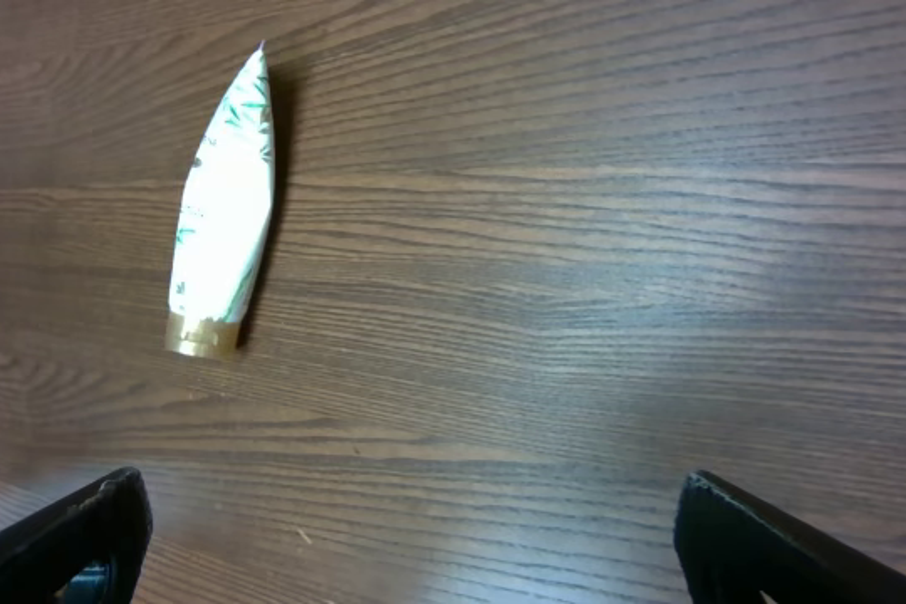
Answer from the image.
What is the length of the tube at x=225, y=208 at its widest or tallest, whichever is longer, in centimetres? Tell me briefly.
At its longest, the tube at x=225, y=208 measures roughly 20.1 centimetres.
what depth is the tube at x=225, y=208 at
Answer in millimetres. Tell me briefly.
The tube at x=225, y=208 appears at a camera distance of 361 millimetres.
